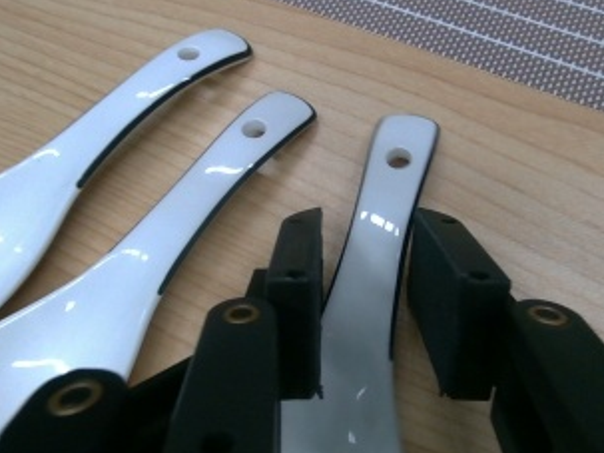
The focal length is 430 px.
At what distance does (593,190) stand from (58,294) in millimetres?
143

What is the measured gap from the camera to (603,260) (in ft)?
0.355

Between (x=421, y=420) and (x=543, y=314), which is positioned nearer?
(x=543, y=314)

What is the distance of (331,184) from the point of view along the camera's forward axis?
0.124 m

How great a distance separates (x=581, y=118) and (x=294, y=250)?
101mm

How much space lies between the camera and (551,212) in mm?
114

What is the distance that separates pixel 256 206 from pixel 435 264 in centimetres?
6.0

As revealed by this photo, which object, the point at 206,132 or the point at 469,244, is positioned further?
the point at 206,132

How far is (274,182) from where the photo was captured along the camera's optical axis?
0.127 meters

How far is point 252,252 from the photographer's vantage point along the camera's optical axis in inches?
4.72

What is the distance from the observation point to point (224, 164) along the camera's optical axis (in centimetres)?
11.8

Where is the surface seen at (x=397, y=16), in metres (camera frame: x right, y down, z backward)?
(0.032, -0.070, -0.144)

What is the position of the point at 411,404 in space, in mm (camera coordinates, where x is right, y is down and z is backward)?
(26, 42, -101)

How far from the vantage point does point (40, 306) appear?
0.109m

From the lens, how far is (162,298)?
0.385 ft

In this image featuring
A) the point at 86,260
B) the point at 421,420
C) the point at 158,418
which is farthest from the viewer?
the point at 86,260

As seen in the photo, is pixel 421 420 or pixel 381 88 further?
pixel 381 88

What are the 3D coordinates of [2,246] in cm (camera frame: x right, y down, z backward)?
(-7.9, 0.5, -11.7)

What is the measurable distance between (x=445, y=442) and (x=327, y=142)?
85 mm

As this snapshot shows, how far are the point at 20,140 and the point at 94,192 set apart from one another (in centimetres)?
3.4

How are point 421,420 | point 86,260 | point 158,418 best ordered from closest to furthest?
1. point 158,418
2. point 421,420
3. point 86,260

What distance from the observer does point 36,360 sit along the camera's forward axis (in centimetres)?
10.4

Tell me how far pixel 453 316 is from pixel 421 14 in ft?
0.369
